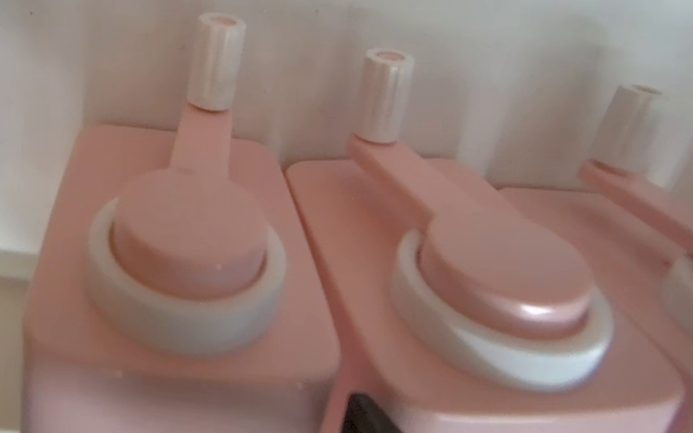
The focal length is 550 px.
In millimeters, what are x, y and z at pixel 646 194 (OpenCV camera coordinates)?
(69, -7, 166)

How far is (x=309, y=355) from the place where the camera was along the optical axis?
0.095 meters

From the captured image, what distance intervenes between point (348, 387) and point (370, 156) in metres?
0.052

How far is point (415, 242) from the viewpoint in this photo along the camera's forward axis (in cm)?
12.2

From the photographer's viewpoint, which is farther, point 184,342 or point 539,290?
point 539,290

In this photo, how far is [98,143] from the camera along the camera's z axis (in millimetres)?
126

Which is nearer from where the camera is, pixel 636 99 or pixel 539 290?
pixel 539 290

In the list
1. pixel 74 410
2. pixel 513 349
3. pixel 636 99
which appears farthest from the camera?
pixel 636 99

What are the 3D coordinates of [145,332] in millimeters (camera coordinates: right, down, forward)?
(-31, 17, 84)

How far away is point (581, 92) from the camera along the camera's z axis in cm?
17.8

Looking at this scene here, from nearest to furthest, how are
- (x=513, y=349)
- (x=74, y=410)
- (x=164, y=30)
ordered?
1. (x=74, y=410)
2. (x=513, y=349)
3. (x=164, y=30)

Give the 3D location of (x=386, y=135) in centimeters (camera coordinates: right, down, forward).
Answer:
(0.9, -1.9, 14.4)

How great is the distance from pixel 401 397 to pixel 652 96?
4.11 inches

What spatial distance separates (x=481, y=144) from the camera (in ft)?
0.582

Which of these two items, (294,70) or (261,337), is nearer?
(261,337)

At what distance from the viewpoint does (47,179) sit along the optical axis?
5.54 inches

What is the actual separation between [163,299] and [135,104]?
0.072 metres

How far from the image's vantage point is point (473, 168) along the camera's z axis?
7.09 inches

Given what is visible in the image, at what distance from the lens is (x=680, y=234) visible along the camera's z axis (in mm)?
155

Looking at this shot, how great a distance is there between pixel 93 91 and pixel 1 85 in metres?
0.025

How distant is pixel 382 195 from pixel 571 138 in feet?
0.224

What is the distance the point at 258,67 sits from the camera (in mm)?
144
